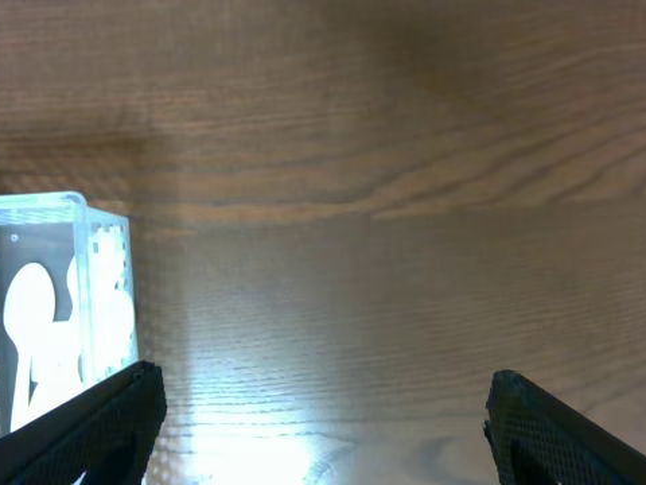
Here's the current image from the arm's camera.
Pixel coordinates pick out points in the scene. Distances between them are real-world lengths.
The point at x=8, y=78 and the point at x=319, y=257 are 28.3 centimeters apart.
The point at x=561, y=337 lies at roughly 35.2 centimeters from the camera.
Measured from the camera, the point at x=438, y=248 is 34.9 centimeters away.
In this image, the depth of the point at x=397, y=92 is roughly 34.6 centimeters.
